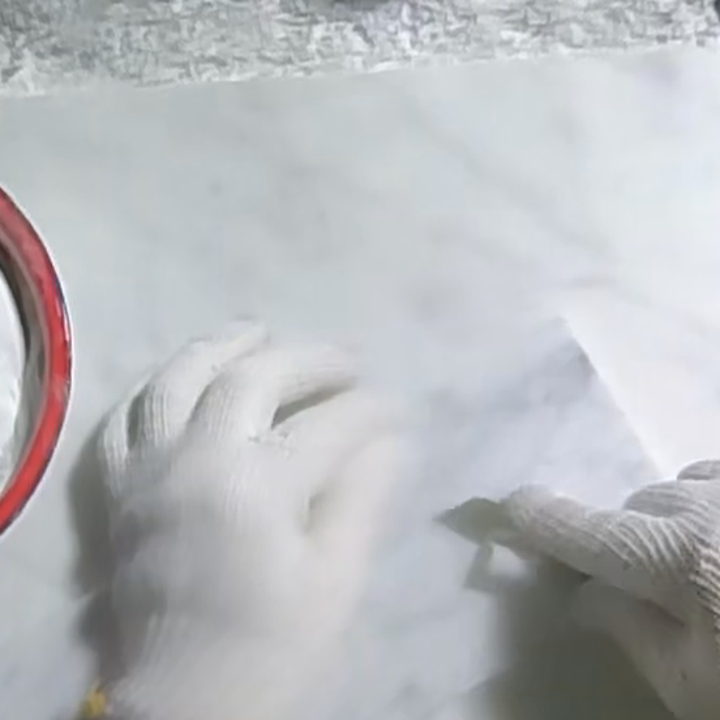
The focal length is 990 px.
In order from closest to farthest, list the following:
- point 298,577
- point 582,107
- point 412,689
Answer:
1. point 298,577
2. point 412,689
3. point 582,107

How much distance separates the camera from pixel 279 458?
321mm

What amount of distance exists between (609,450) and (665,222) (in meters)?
0.09

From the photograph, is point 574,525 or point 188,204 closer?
point 574,525

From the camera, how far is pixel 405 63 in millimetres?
417

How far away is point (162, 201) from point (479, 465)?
0.16 m

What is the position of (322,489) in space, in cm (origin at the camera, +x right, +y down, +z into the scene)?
(-1.3, 4.3, 32.6)

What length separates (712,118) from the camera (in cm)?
40.4

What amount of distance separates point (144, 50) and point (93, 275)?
0.10 metres

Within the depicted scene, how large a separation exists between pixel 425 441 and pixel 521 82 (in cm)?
14.5

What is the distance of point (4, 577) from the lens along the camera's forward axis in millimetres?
364

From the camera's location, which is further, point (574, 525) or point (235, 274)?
point (235, 274)

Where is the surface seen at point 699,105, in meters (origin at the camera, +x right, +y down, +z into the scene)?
(0.127, -0.094, 0.405)

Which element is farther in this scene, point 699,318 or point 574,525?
point 699,318

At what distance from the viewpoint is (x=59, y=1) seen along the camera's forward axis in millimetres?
420

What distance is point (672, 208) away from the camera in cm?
39.7

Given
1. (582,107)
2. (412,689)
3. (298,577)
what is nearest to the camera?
(298,577)

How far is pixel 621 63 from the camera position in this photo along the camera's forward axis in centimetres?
40.7

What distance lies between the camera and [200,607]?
0.30m

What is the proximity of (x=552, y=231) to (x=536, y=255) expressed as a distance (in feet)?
0.04

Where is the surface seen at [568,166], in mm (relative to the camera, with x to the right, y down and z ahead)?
(77, -72, 398)

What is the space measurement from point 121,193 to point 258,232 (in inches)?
2.17

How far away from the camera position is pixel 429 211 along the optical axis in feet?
1.30
